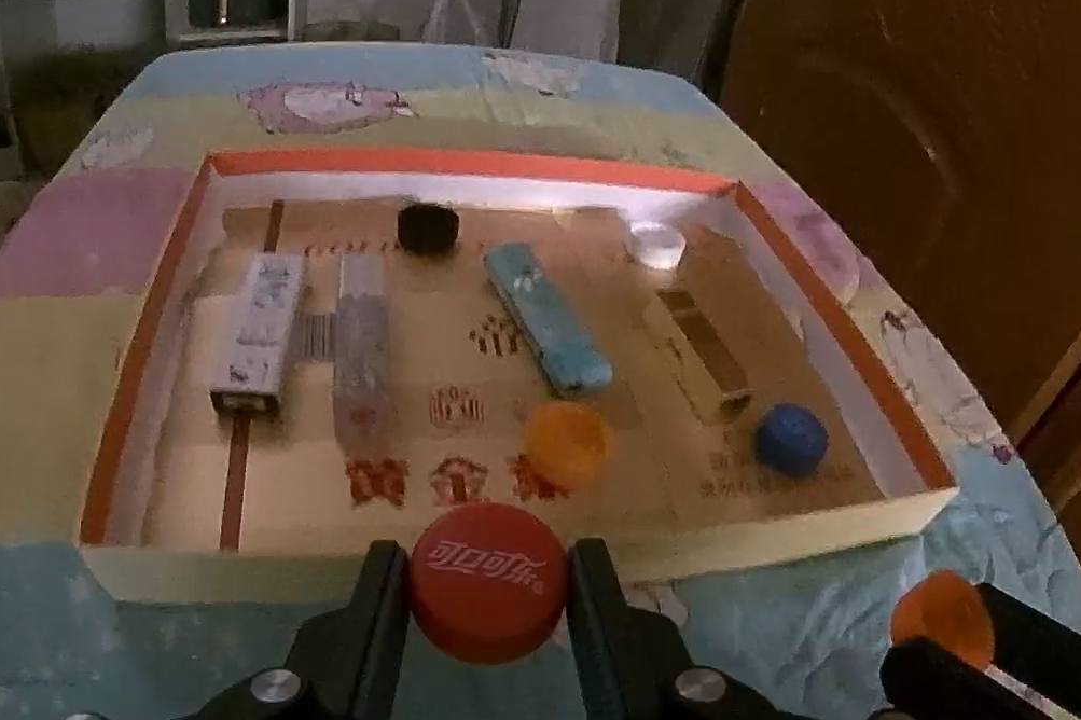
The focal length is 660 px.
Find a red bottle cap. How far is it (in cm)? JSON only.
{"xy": [486, 581], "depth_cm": 11.6}
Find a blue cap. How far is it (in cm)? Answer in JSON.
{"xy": [792, 439], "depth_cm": 23.9}
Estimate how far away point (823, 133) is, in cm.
80.1
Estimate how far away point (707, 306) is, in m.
0.31
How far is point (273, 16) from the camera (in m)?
1.44
